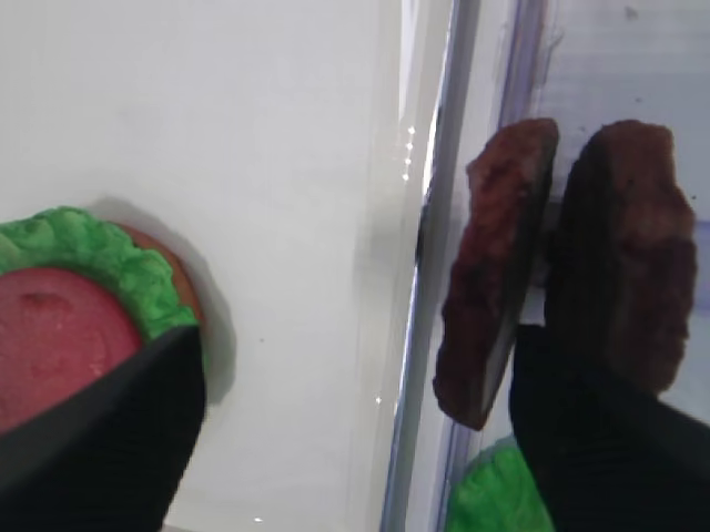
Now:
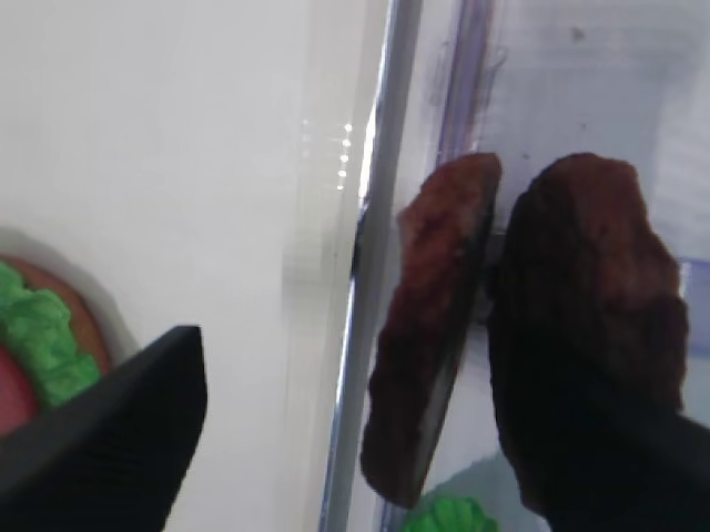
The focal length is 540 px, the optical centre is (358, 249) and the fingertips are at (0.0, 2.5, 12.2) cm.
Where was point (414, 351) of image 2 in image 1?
[483, 278]
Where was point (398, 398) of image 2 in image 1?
[469, 319]
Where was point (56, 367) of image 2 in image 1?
[159, 317]
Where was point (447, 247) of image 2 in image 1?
[512, 190]
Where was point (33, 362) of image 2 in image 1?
[140, 313]
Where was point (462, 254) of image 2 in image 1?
[525, 195]
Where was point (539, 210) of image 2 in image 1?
[587, 173]
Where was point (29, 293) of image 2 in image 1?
[138, 251]
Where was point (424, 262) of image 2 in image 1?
[491, 202]
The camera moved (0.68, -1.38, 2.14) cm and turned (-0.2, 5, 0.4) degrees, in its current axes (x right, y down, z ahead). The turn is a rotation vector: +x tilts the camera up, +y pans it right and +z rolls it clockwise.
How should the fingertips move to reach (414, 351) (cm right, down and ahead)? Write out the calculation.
Same point in image 1: (483, 278)
Lens distortion: small
Corrected for the turn = (483, 278) rotated by (0.2, -5, -0.4) degrees = (434, 275)
Parallax in y = 275 - 351 = -76 px
Pixels from centre = 275 - 249 = 26 px
Depth = (focal length * move down - pixels from centre * move ahead) / parallax = (540 * (-1.38) - 26 * 2.14) / (-76) = (-745.2 - 55.64) / (-76) = -800.84 / (-76) = 10.5 cm
Right of the camera = (x - centre x) * depth / focal length = (414 - 358) * 10.5 / 540 = 1.1 cm
Down from the camera = (y - centre y) * depth / focal length = (351 - 249) * 10.5 / 540 = 2.0 cm
From the fingertips = (right, down, depth) - fingertips = (1.1, 2.0, 10.5) - (0.0, 2.5, 12.2) = (1.1, -0.5, -1.7) cm
Between the fingers? maybe
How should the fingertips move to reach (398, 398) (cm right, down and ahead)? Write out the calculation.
Same point in image 1: (469, 319)
Lens distortion: small
Corrected for the turn = (469, 319) rotated by (0.2, -5, -0.4) degrees = (421, 316)
Parallax in y = 316 - 398 = -82 px
Pixels from centre = 316 - 249 = 67 px
Depth = (focal length * move down - pixels from centre * move ahead) / parallax = (540 * (-1.38) - 67 * 2.14) / (-82) = (-745.2 - 143.38) / (-82) = -888.58 / (-82) = 10.8 cm
Right of the camera = (x - centre x) * depth / focal length = (398 - 358) * 10.8 / 540 = 0.8 cm
Down from the camera = (y - centre y) * depth / focal length = (398 - 249) * 10.8 / 540 = 3.0 cm
From the fingertips = (right, down, depth) - fingertips = (0.8, 3.0, 10.8) - (0.0, 2.5, 12.2) = (0.8, 0.5, -1.4) cm
Between the fingers? yes
